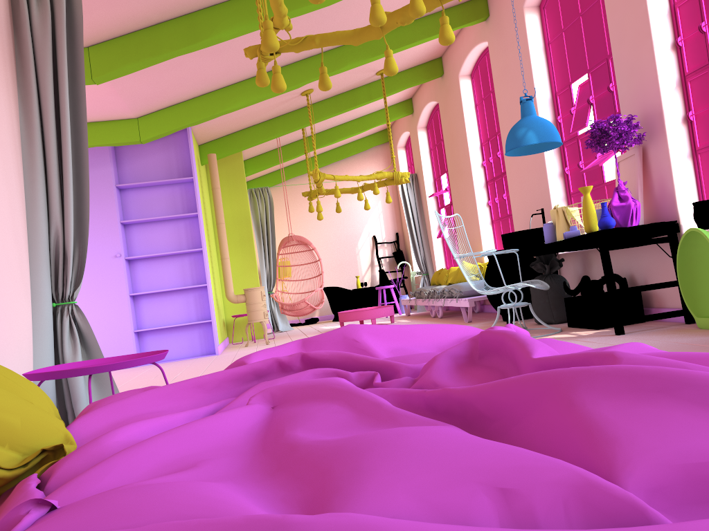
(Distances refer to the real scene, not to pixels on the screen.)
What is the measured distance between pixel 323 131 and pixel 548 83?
5422mm

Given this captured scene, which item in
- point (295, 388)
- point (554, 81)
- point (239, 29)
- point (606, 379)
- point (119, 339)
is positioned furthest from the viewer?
point (119, 339)

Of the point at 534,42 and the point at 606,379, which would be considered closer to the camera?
the point at 606,379

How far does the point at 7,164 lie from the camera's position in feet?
10.3

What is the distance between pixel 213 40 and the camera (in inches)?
211

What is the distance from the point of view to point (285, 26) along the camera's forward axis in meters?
3.97

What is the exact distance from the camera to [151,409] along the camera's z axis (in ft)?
4.85

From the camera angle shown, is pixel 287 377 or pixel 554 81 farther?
pixel 554 81

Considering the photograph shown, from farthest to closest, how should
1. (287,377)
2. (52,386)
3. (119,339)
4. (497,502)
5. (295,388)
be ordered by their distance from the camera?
(119,339) > (52,386) > (287,377) > (295,388) > (497,502)

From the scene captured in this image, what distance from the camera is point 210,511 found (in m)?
0.66

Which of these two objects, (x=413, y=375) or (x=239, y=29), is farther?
(x=239, y=29)

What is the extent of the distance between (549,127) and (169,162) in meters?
4.99

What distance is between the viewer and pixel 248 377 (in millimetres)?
1635

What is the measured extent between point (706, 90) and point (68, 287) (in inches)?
184

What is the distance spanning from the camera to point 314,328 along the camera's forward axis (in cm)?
1127

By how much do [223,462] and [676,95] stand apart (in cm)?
506

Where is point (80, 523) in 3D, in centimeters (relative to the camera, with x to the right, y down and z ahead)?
(-29, 27, 65)

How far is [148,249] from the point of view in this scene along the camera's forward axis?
8105 millimetres

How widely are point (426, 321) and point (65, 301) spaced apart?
615 centimetres

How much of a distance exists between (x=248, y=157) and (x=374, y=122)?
8.21 ft

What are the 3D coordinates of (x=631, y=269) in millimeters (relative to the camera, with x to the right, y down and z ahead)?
(2503, -23, 5543)

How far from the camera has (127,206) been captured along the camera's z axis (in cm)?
809

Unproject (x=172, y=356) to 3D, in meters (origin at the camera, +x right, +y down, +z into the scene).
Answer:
(-2.39, 1.11, 8.09)
